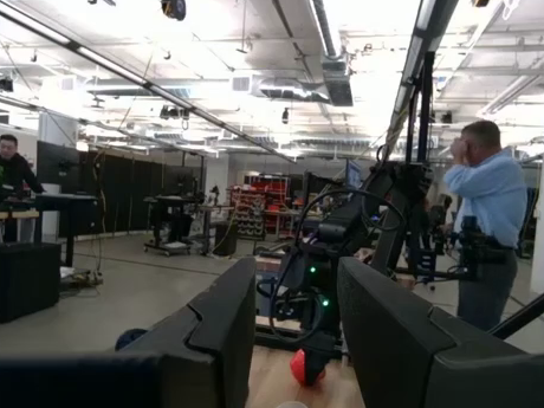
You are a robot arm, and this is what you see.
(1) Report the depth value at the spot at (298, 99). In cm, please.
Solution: 510.9 centimeters
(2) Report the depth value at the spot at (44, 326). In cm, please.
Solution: 288.3 centimeters
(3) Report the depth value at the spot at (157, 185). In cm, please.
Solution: 571.1 centimeters
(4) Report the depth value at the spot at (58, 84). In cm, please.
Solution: 519.1 centimeters
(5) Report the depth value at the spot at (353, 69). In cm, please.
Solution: 448.5 centimeters
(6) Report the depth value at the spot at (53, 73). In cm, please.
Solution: 515.2 centimeters
